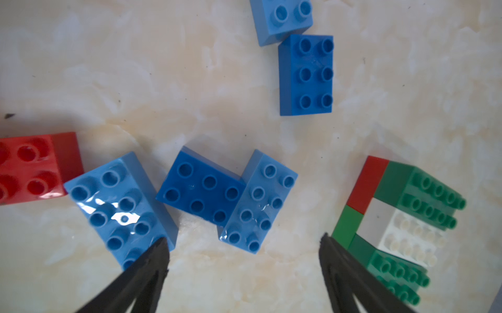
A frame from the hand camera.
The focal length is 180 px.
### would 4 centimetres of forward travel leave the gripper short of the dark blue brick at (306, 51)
yes

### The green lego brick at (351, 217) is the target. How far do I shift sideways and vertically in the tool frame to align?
right 9.4 centimetres; down 3.3 centimetres

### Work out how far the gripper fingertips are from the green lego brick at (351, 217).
around 11.4 centimetres

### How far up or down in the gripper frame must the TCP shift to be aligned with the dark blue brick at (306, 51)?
up 9.1 centimetres

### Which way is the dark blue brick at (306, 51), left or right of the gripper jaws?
right

